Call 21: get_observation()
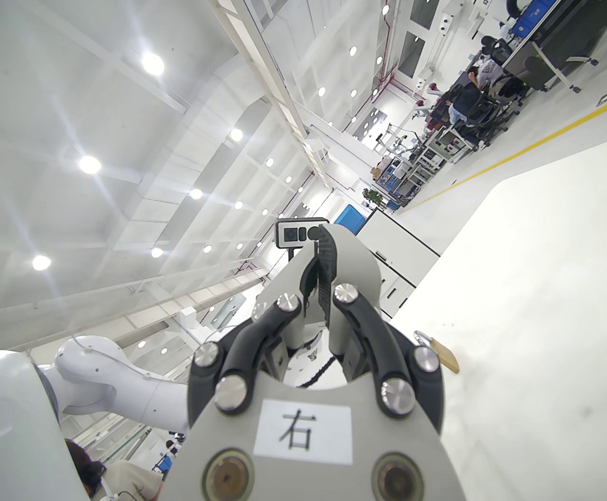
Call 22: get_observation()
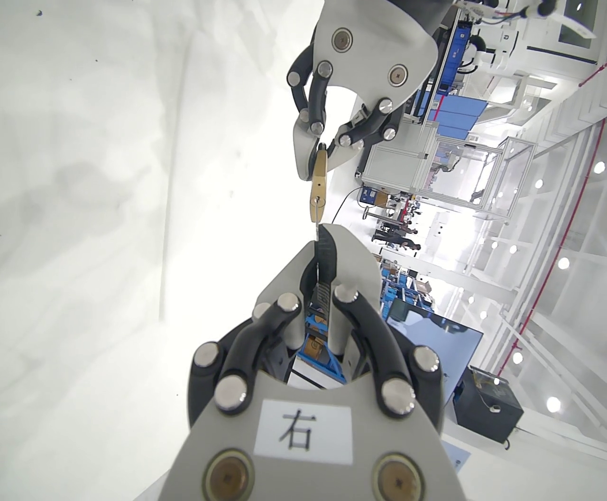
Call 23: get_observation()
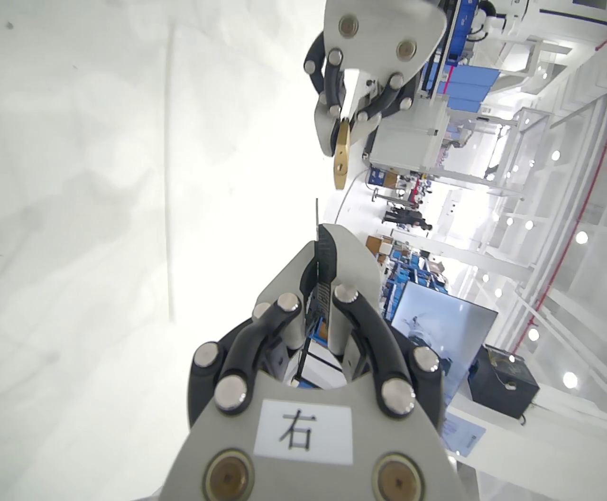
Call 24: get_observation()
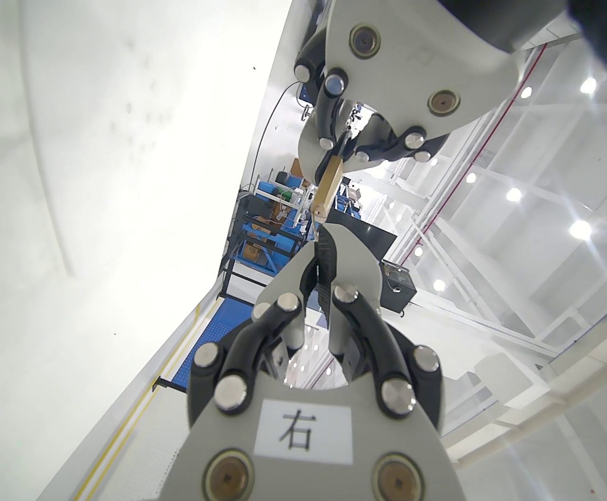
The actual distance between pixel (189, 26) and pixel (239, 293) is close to three hundred ninety-three centimetres.
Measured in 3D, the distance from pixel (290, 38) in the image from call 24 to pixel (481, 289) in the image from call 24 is five hundred forty centimetres.
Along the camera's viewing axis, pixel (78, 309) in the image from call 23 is seventeen centimetres out.
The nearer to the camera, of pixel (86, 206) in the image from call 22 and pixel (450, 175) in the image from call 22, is pixel (86, 206) in the image from call 22.
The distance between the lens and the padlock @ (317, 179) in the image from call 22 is sixteen centimetres.
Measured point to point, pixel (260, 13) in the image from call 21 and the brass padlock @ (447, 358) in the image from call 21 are four hundred thirty-three centimetres apart.
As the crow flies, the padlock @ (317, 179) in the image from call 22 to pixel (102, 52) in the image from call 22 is seventeen centimetres.
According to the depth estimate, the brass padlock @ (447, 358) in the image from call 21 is thirty-one centimetres from the camera.
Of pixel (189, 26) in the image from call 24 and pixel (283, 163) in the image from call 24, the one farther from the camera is pixel (283, 163) in the image from call 24.
